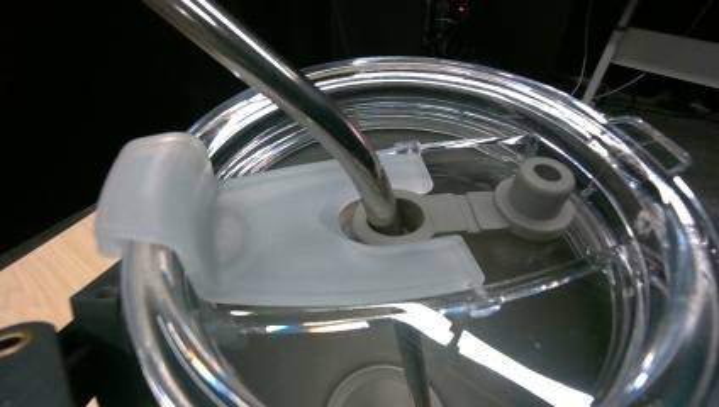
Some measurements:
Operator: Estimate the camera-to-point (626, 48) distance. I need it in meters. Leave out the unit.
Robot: 1.42
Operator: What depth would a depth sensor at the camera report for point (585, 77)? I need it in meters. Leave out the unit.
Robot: 1.71
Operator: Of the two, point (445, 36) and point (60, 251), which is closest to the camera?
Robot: point (60, 251)
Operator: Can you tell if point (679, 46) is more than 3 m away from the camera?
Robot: no
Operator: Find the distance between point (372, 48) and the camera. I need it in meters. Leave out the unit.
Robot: 1.45
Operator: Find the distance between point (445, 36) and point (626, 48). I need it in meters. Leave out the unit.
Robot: 0.72
